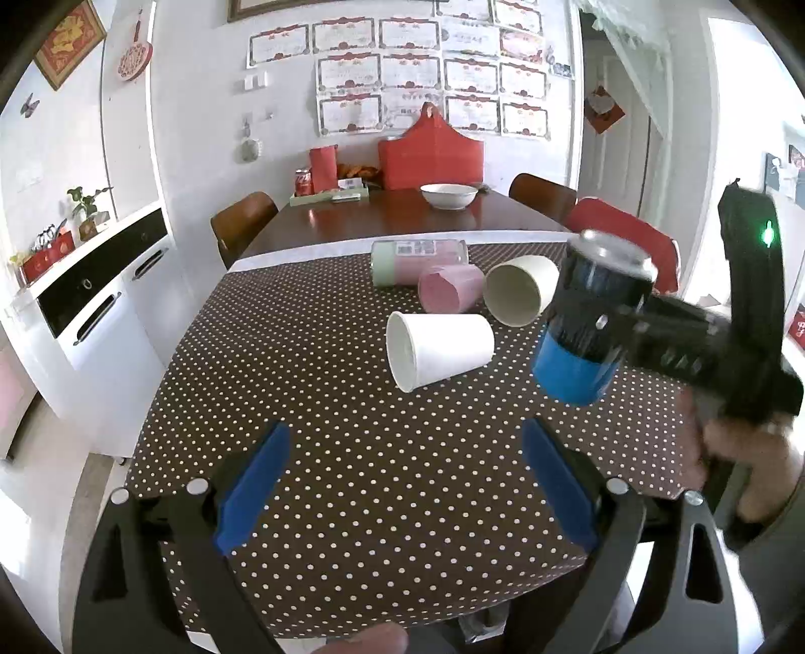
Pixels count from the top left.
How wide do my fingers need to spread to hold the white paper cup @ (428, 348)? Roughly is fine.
0.06 m
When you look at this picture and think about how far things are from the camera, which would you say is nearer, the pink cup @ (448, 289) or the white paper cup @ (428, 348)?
the white paper cup
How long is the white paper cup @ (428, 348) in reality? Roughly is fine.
0.11 m
